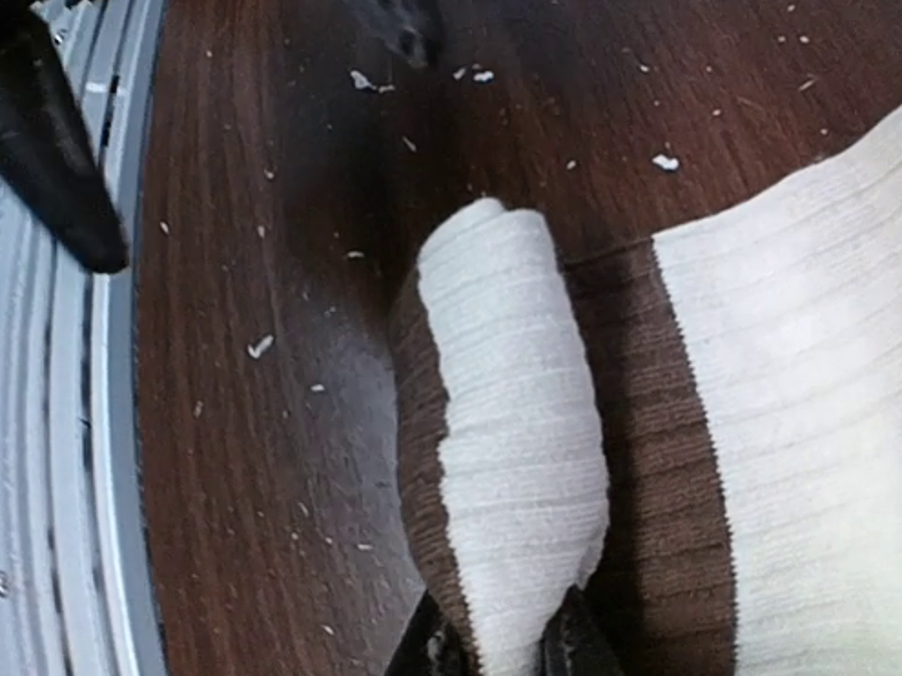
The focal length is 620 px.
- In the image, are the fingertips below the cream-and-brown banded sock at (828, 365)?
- yes
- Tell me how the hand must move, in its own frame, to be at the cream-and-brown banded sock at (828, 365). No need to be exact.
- right by 5 centimetres; up by 4 centimetres; forward by 2 centimetres
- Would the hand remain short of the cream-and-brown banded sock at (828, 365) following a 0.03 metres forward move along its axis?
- no
